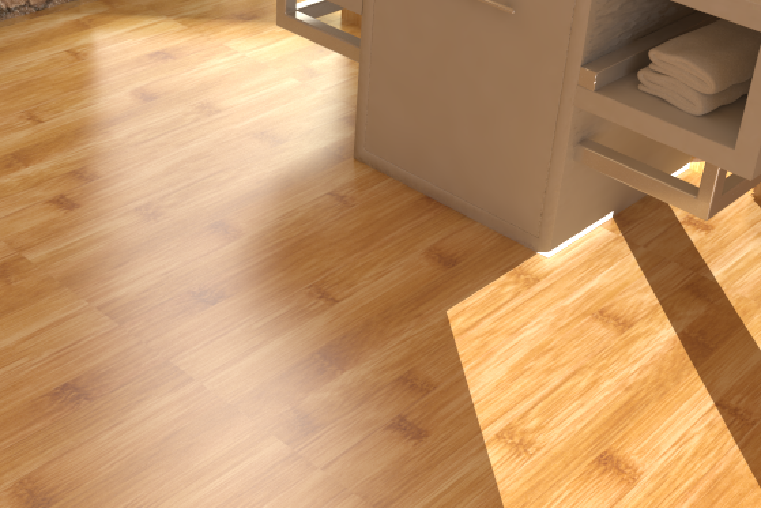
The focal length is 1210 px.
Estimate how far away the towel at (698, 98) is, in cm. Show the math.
Opposite edges: (636, 75), (748, 91)
Actual size ~ 18.6 cm
Size in the image = sqrt((748 - 636)**2 + (91 - 75)**2) = 113 px
Distance = focal length * actual size / size in the image = 1210 * 18.6 / 113 = 199.2 cm
